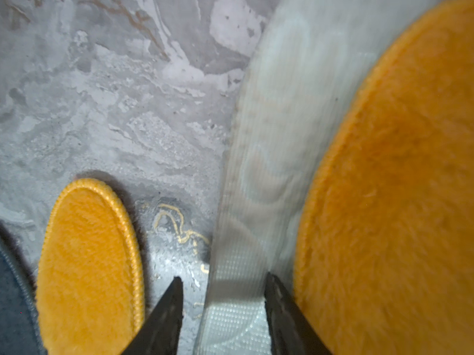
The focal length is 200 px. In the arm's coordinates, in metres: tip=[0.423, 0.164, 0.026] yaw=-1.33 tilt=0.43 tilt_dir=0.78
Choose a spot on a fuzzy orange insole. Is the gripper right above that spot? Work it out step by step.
Fuzzy orange insole: at (89, 279)
Spot straight below the gripper: (232, 275)
Gap right in the picture: about -0.088 m
Gap up in the picture: about -0.012 m
Picture right, in the arm's axes = (cos(yaw), sin(yaw)) = (cos(-1.33), sin(-1.33)) = (0.238, -0.971)
Picture up, in the arm's axes = (-sin(yaw), cos(yaw)) = (0.971, 0.238)
Move = gap right * picture right + gap up * picture up = -0.088 * (0.238, -0.971) + (-0.012) * (0.971, 0.238) = (-0.033, 0.083) m
Target = tip + move = (0.423, 0.164) + (-0.033, 0.083) = (0.390, 0.247) m
Length of the move = sqrt((-0.033)^2 + 0.083^2) = 0.089 m
Lined up (within 0.02 m)? 0.089 >= 0.02, so no
